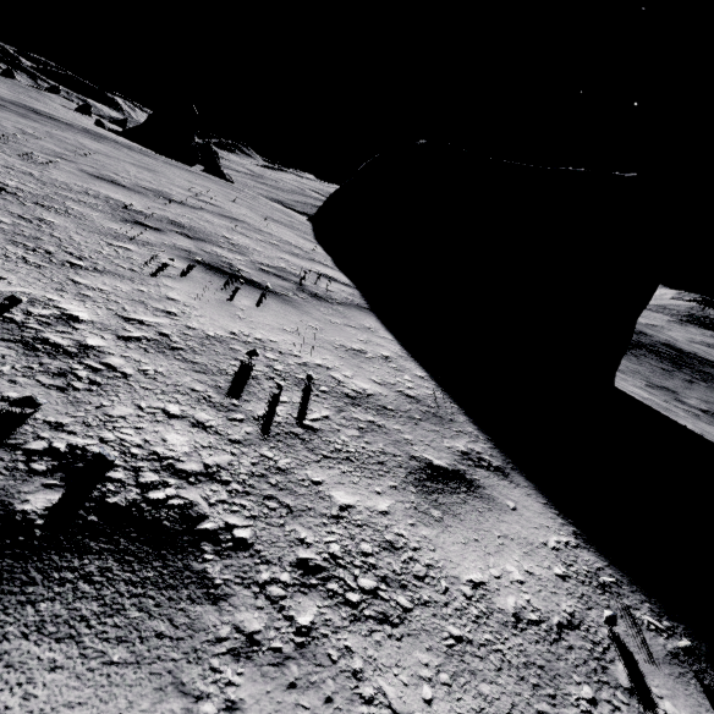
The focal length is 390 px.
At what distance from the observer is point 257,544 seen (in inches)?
42.7

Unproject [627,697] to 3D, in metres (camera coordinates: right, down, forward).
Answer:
(0.77, 0.97, 1.09)

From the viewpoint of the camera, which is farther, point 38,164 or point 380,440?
point 38,164

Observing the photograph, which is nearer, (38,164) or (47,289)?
(47,289)

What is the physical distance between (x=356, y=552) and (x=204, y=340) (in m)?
1.46

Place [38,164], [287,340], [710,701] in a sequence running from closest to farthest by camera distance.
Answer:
[710,701], [287,340], [38,164]

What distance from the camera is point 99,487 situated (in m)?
1.06

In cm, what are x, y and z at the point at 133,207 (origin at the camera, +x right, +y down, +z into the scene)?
(-273, -183, 485)

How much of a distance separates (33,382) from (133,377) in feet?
1.05

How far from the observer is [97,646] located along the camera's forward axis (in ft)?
2.43

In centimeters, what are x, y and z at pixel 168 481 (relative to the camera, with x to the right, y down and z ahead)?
(-57, 37, 117)

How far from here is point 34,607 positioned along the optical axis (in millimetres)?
761

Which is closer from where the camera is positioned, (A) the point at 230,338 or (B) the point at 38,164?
(A) the point at 230,338

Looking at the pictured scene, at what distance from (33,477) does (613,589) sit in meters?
2.01

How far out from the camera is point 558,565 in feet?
5.00

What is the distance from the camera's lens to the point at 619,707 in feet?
3.44

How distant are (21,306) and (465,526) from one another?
2.15 m

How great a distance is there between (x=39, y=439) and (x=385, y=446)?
4.24 ft

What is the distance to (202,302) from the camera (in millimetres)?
2741

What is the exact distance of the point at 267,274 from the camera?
4326mm

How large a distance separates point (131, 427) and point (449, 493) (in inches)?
50.3

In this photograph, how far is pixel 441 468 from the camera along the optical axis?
187cm

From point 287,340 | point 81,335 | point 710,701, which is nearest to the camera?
point 710,701
